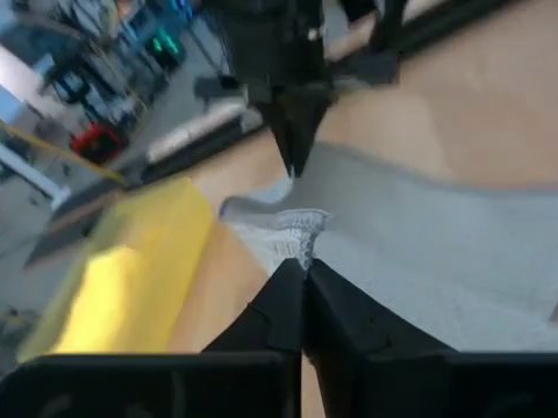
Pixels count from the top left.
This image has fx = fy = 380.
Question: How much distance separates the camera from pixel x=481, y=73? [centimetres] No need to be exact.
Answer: Its depth is about 40 cm.

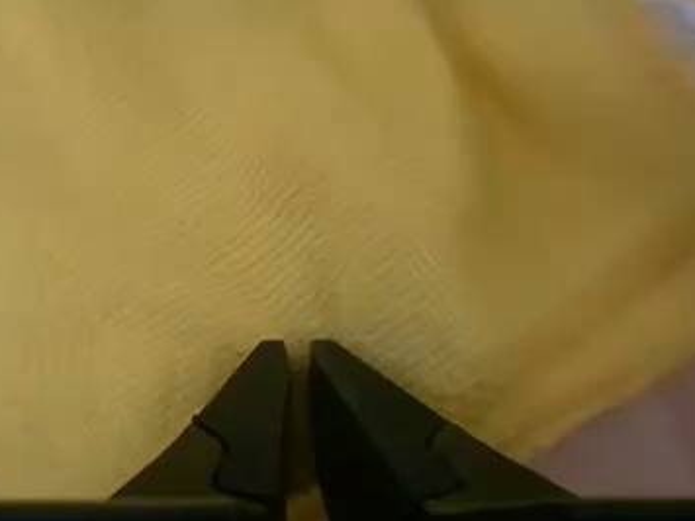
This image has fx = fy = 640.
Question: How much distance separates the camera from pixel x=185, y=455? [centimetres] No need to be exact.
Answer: Its depth is about 6 cm.

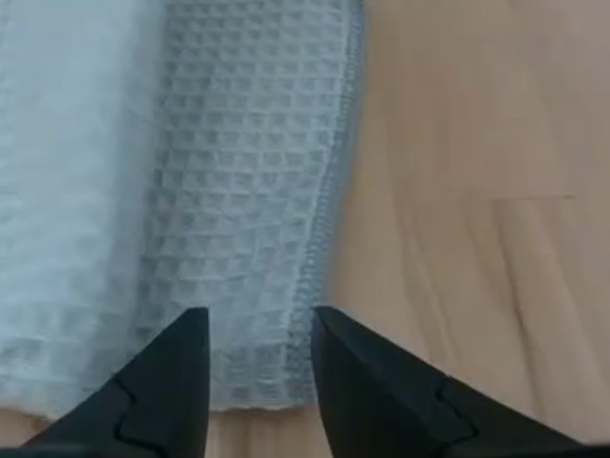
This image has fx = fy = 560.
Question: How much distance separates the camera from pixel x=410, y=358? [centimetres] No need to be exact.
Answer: Its depth is about 8 cm.

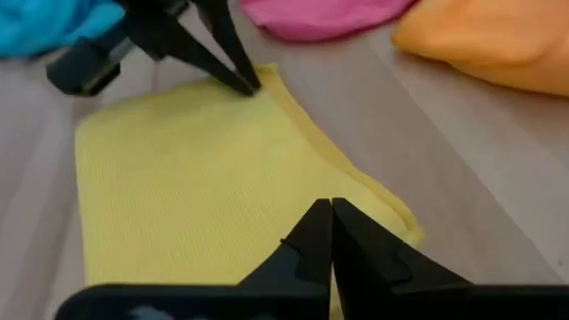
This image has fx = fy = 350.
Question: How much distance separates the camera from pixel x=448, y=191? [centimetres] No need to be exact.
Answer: Its depth is about 19 cm.

